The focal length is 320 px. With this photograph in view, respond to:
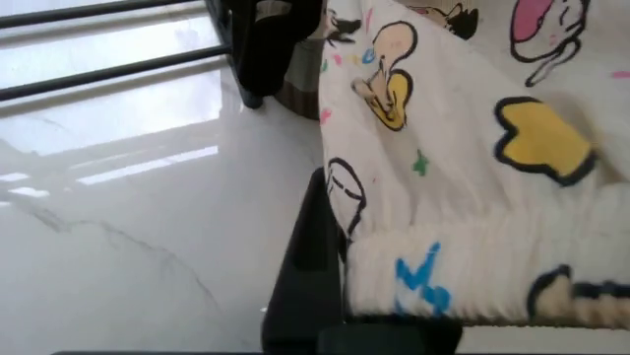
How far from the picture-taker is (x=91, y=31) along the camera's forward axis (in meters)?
0.657

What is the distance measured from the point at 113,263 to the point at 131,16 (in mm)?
517

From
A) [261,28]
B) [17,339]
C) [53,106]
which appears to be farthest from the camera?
[53,106]

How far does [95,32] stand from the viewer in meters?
0.660

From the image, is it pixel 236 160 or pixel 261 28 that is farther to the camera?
pixel 236 160

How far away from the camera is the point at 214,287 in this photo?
0.589 m

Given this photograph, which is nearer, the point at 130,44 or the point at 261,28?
the point at 261,28

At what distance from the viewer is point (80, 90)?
2.029ft

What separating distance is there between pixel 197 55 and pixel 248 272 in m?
0.457

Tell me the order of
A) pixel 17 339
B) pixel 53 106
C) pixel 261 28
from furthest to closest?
pixel 53 106
pixel 17 339
pixel 261 28

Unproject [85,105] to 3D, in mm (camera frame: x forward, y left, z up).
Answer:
(614, 437, 141)

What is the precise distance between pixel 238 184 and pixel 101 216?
248 mm

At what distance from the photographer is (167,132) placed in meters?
0.640

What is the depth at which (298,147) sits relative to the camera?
705 millimetres

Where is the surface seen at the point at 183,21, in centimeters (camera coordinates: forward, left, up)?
(71.5, 28.8, 35.2)

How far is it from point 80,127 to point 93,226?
191 millimetres

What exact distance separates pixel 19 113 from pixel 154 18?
0.322 meters

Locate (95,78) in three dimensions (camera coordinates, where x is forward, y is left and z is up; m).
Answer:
(0.611, 0.415, 0.191)

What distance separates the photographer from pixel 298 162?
696 mm

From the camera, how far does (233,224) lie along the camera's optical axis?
2.061 ft

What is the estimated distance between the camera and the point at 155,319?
0.548 meters

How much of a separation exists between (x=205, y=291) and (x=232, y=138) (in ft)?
0.998

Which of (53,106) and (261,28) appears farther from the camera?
(53,106)
